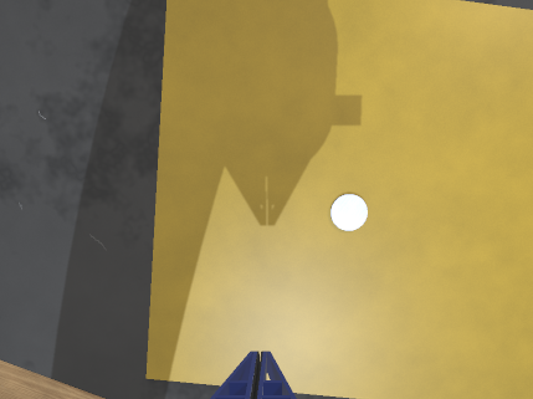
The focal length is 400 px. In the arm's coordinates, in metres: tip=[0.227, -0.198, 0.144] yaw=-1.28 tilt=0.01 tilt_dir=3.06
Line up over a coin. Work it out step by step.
Coin: at (348, 211)
Where the gripper would land: (269, 291)
Error right in the picture ≈ 0.050 m
Error up in the picture ≈ 0.053 m
Picture right, in the arm's axes = (cos(yaw), sin(yaw)) = (cos(-1.28), sin(-1.28)) = (0.287, -0.958)
Picture up, in the arm's axes = (-sin(yaw), cos(yaw)) = (0.958, 0.287)
Move = error right · picture right + error up · picture up = 0.050 · (0.287, -0.958) + 0.053 · (0.958, 0.287) = (0.065, -0.033) m
Target = tip + move = (0.227, -0.198) + (0.065, -0.033) = (0.292, -0.231) m
Distance to move = √(0.065² + (-0.033)²) = 0.073 m
Lined up before moving (within 0.02 m)? 0.073 ≥ 0.02, so no
